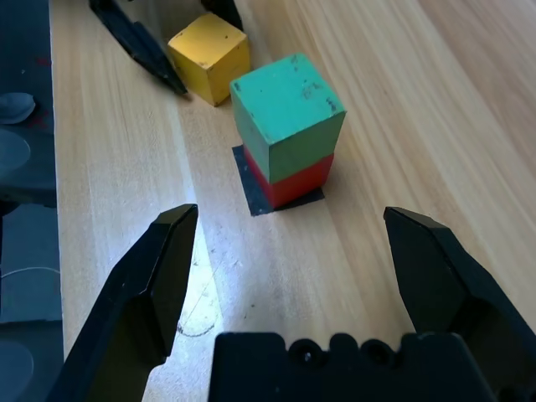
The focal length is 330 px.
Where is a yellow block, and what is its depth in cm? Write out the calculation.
Pixel: (209, 50)
Opposite edges: (185, 82), (237, 29)
Apparent span = sqrt((237 - 185)^2 + (82 - 29)^2) = 74 px
True span ≈ 5.2 cm
Distance from the camera = focal length * true span / apparent span = 330 * 5.2 / 74 = 23.2 cm
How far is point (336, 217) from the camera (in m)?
0.206
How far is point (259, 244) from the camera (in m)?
0.201
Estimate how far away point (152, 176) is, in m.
0.219
